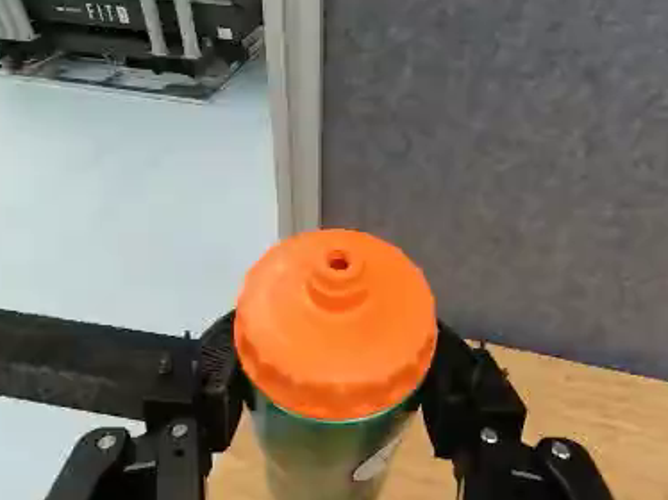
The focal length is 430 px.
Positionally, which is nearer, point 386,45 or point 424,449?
point 386,45

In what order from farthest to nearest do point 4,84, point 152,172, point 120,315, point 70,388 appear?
1. point 4,84
2. point 152,172
3. point 120,315
4. point 70,388

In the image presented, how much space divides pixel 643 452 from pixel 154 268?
1.482m

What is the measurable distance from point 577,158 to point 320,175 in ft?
0.747

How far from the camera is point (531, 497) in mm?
113

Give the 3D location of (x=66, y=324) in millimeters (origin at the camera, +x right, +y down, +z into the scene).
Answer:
(-856, 237, 1350)

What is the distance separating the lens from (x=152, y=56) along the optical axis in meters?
2.391

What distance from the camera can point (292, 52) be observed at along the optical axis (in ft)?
1.120

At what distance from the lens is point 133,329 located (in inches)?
53.41

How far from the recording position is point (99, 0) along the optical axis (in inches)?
89.67

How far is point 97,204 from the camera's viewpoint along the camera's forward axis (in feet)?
5.907

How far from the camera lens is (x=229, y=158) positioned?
80.97 inches

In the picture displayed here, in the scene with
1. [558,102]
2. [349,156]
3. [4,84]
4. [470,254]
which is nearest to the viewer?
[558,102]

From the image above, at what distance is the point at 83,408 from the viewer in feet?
3.800

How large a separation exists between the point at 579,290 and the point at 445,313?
0.147m

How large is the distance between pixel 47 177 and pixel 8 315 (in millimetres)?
822

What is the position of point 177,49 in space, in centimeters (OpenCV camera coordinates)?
(-84.8, -108.9, 229.0)

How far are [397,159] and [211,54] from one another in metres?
2.341

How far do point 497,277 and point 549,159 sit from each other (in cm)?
14.9

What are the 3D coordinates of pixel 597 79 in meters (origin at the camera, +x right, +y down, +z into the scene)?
(0.197, -0.128, 0.318)

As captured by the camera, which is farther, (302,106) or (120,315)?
(120,315)

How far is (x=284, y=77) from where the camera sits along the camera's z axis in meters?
0.354
